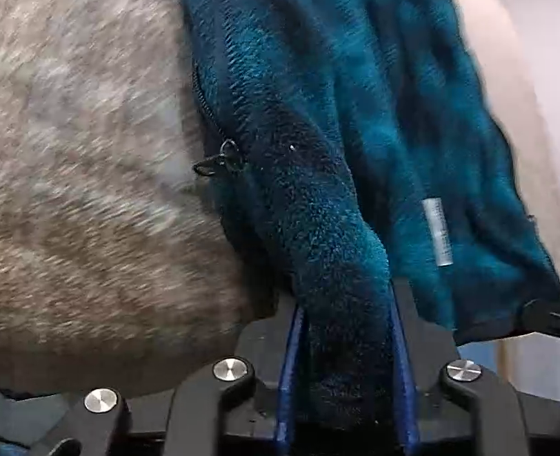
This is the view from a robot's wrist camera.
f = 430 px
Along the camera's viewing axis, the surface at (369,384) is 11.4 cm out.
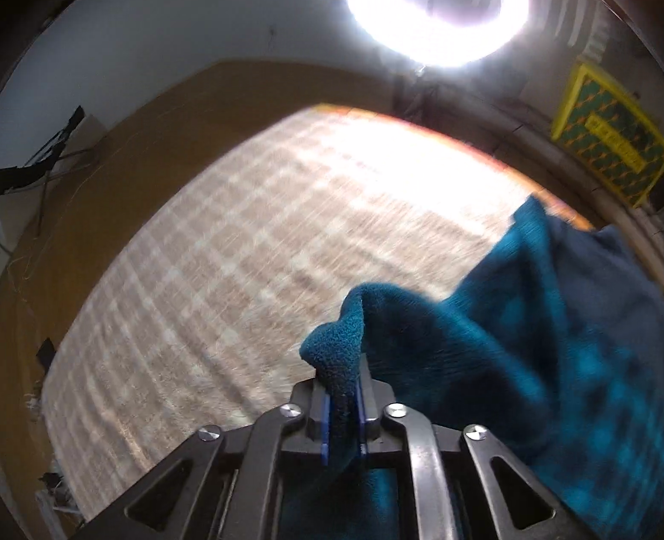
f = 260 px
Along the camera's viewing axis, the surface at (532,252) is 14.8 cm out.
